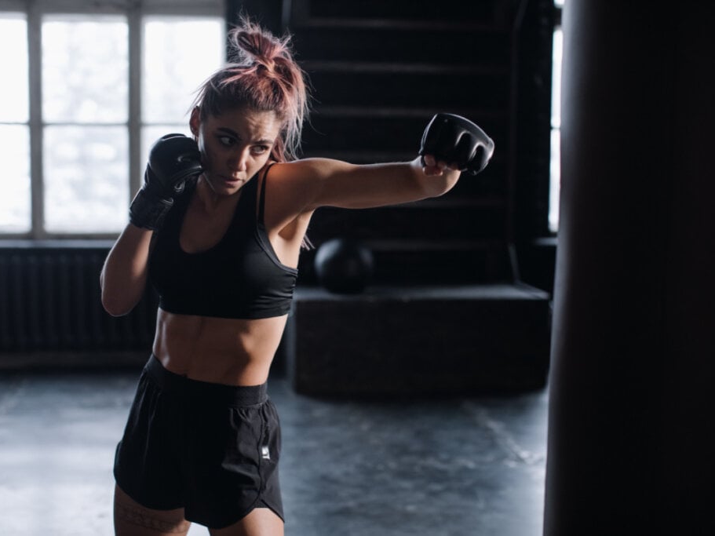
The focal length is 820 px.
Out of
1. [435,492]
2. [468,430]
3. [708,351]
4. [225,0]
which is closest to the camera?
[708,351]

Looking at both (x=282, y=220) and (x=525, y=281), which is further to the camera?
(x=525, y=281)

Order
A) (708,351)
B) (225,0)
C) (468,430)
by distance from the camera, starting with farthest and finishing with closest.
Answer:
1. (225,0)
2. (468,430)
3. (708,351)

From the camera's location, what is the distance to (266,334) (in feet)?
5.67

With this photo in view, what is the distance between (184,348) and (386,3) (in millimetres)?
4459

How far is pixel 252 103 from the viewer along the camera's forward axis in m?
1.60

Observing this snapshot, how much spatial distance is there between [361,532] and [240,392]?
1429 mm

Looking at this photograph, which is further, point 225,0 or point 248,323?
point 225,0

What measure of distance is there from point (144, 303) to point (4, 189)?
1.25 meters

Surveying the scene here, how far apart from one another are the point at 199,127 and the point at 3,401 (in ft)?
11.7

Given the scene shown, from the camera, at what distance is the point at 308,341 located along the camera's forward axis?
4743 millimetres

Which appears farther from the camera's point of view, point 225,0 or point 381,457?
point 225,0

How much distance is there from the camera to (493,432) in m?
4.15

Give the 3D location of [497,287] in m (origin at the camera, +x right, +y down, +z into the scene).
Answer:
(0.91, 0.13, 5.32)

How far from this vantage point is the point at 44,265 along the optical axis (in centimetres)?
541

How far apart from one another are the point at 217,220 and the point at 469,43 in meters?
4.39

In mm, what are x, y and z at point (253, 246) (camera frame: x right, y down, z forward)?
(-211, -43, 1652)

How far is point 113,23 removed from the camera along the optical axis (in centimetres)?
556

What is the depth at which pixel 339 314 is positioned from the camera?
473 cm

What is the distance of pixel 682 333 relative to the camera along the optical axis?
1536mm

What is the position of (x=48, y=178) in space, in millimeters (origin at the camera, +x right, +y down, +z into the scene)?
(-2128, -616, 5602)

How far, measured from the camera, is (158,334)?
179 cm

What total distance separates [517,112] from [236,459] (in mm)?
4446
